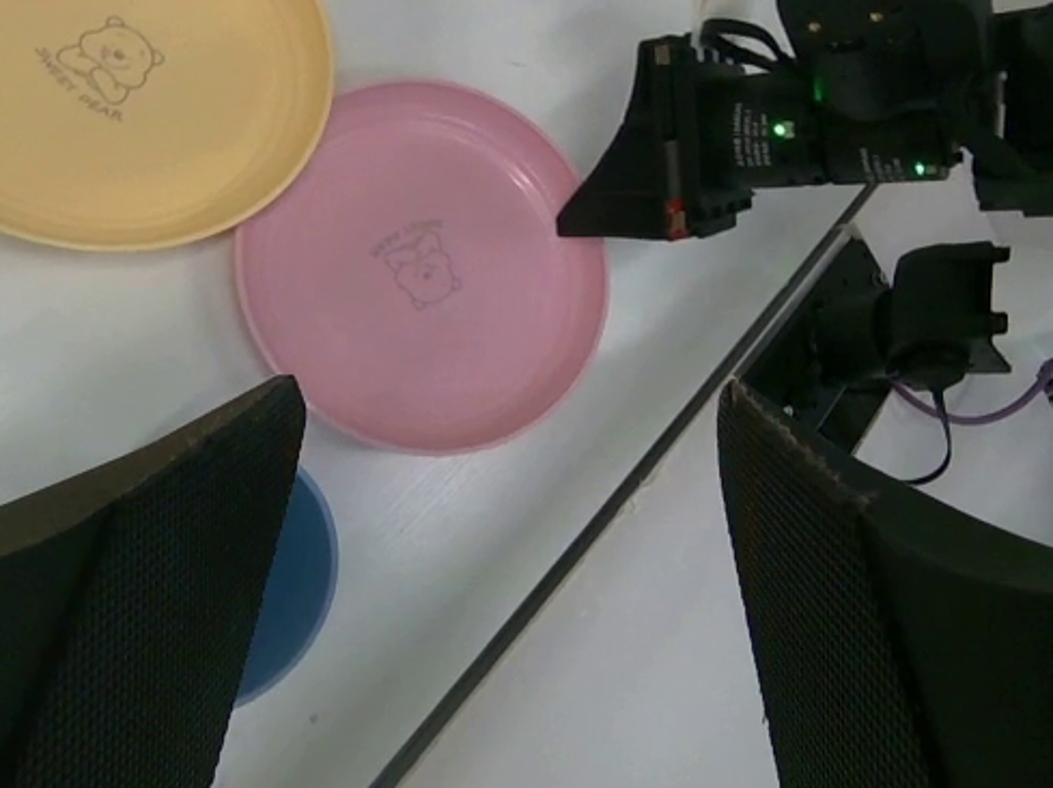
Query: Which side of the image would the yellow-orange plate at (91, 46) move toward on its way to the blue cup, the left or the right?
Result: right
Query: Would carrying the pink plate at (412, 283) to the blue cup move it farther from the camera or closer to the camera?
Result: closer
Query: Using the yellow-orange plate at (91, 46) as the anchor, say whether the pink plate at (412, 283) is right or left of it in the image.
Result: right
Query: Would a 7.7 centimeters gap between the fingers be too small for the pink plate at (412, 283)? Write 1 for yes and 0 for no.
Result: 1
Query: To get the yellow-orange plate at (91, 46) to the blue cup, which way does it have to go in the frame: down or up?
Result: down
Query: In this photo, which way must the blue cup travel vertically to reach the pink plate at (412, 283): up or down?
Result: up
